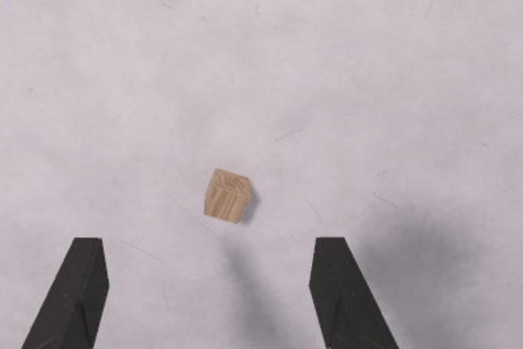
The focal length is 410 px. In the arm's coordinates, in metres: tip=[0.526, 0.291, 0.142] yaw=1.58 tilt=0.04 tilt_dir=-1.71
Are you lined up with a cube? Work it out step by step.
Cube: pixel (226, 195)
Going straight down, the gripper lands at: (216, 109)
Offset right in the picture ~ 0.007 m
Offset up in the picture ~ -0.048 m
Picture right, in the arm's axes = (cos(yaw), sin(yaw)) = (cos(1.58), sin(1.58)) = (-0.009, 1.000)
Picture up, in the arm's axes = (-sin(yaw), cos(yaw)) = (-1.000, -0.009)
Move = offset right * picture right + offset up * picture up = 0.007 * (-0.009, 1.000) + (-0.048) * (-1.000, -0.009) = (0.048, 0.007) m
New position = tip + move = (0.526, 0.291) + (0.048, 0.007) = (0.574, 0.298) m
Distance to move = sqrt(0.048**2 + 0.007**2) = 0.049 m
Lined up (within 0.02 m)? 0.049 >= 0.02, so no
